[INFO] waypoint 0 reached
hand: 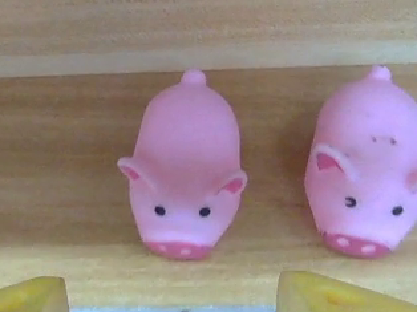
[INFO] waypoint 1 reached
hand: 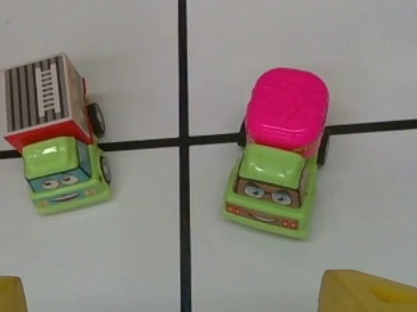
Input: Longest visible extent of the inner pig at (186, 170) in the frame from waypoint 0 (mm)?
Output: Approximately 45 millimetres.
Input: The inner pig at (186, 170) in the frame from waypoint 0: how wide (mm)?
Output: Maybe 31 millimetres.
